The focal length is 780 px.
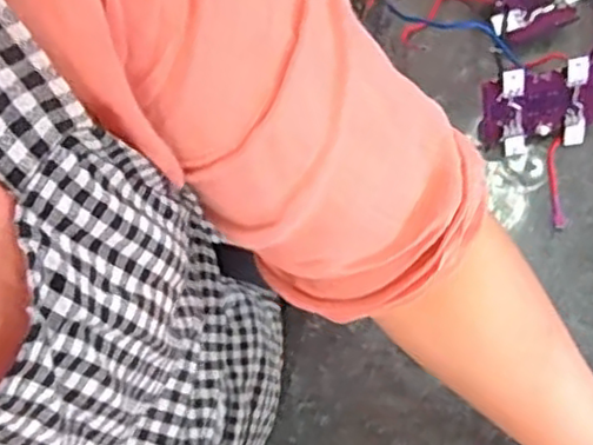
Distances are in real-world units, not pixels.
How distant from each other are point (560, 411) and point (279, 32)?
0.26 metres

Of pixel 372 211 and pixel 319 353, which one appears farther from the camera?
pixel 319 353

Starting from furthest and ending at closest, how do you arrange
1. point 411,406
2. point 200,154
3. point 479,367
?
point 411,406 > point 479,367 > point 200,154

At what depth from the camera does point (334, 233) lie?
315 mm

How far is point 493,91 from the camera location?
23.39 inches

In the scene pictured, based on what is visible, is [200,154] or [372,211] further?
[372,211]

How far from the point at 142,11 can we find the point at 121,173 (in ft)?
0.19

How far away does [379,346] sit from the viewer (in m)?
0.60

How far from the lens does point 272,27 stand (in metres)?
0.24

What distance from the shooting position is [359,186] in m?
0.29

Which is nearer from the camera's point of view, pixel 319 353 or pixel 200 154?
pixel 200 154

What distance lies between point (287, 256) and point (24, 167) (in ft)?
0.46

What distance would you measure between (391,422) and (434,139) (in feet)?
1.05

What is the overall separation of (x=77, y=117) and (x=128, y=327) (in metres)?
0.08

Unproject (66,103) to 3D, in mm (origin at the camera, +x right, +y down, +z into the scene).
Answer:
(-59, -31, 207)

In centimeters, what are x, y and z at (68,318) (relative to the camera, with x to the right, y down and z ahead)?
(-6.3, 2.6, 22.9)

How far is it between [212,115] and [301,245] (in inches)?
3.54

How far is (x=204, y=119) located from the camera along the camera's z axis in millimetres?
246

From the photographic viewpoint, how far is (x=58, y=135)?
213mm

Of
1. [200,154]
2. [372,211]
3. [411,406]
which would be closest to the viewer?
[200,154]

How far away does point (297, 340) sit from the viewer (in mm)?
616

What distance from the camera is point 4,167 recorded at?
0.671 feet

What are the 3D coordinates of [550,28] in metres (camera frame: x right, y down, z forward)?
(0.233, -0.178, 0.684)
